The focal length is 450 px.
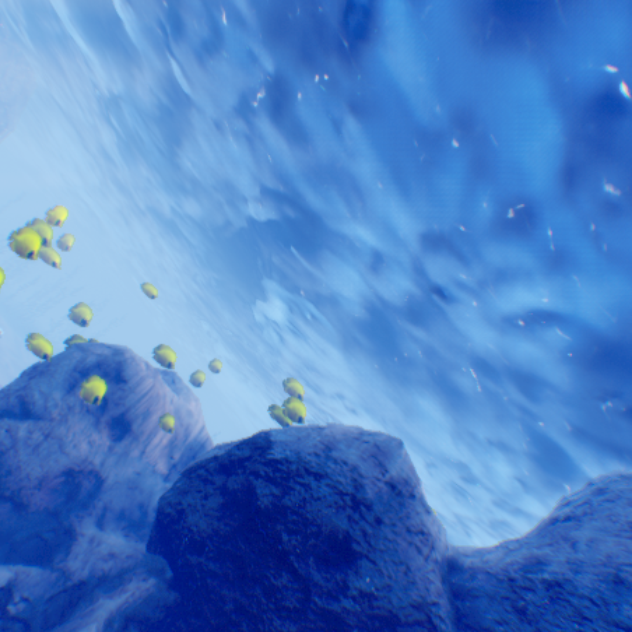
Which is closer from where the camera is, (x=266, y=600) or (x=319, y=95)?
(x=266, y=600)

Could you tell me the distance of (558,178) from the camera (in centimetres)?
717

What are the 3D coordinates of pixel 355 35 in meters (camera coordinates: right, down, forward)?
(0.66, -4.98, 7.97)

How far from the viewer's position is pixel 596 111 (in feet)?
20.4

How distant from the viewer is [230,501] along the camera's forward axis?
632 centimetres

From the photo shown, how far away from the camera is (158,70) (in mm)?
14116

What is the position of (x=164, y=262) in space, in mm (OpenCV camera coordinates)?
(-12059, -4277, 34056)

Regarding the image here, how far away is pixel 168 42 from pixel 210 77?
1928 mm

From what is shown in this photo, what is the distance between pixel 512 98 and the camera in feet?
22.4

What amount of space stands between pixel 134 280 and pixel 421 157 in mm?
54614

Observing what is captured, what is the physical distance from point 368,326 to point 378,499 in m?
9.31

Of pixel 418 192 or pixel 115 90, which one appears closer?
pixel 418 192

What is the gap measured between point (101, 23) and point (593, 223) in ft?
54.6

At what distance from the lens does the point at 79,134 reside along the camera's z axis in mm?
28030

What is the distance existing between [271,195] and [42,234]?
7.07 meters

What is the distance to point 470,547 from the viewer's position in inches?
277

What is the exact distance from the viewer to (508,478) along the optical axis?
14957 millimetres

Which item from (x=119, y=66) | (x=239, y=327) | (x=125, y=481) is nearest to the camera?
(x=125, y=481)

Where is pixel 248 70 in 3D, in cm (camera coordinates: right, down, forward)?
(-171, -605, 1078)

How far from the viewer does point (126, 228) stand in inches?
1458

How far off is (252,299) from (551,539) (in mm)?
18004

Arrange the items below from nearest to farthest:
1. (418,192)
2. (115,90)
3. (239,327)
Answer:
(418,192) → (115,90) → (239,327)

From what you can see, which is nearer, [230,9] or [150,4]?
[230,9]
